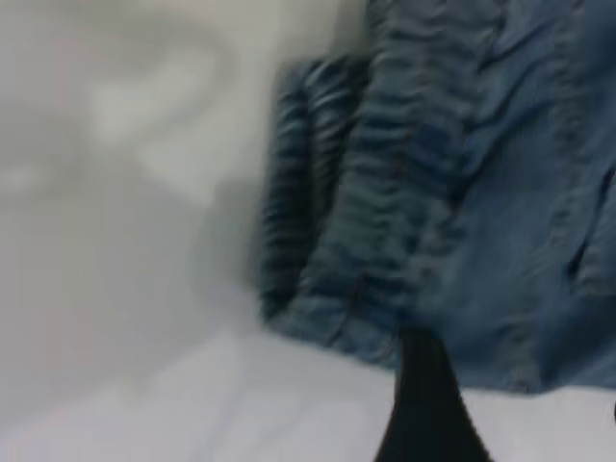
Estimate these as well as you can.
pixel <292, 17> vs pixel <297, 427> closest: pixel <292, 17>
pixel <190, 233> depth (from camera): 19 cm
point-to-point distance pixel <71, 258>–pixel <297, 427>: 11 cm
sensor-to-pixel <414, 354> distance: 11 cm
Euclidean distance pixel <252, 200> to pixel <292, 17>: 6 cm
